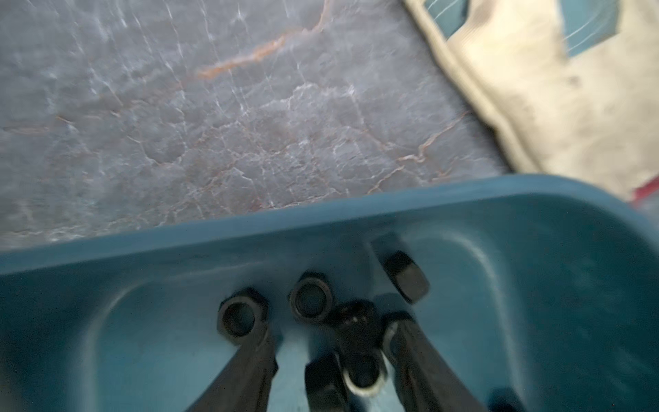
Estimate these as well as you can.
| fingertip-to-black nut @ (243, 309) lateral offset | left by 44 mm |
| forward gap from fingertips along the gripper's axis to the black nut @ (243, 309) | 18 mm |
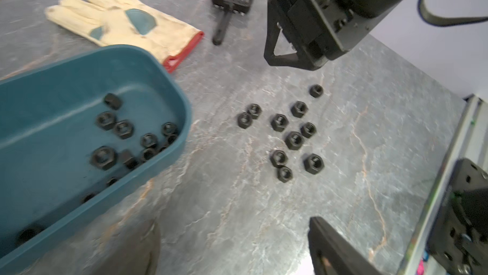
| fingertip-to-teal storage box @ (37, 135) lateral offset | left by 243 mm |
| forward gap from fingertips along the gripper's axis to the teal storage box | 133 mm |
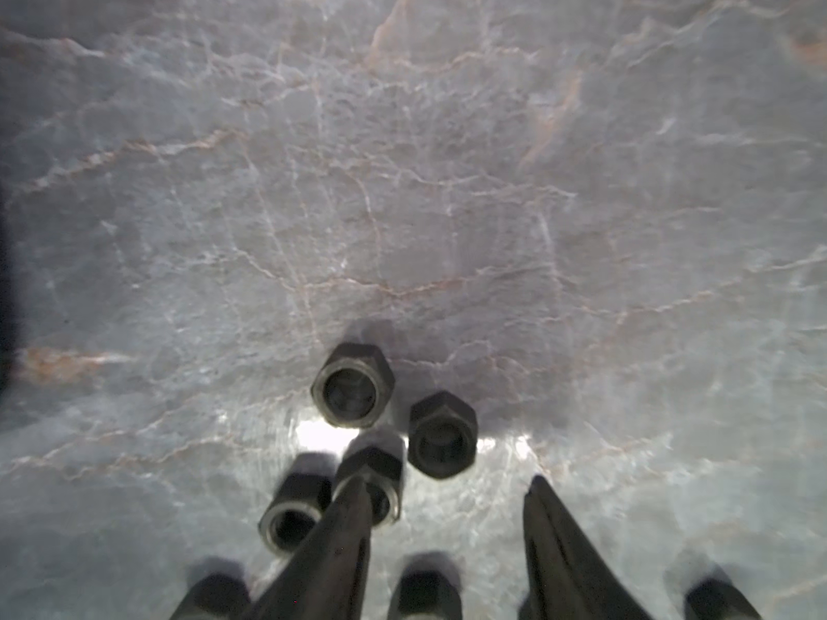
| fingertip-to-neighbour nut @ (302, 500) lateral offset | left by 43 mm |
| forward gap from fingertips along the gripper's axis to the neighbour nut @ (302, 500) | 7 mm |
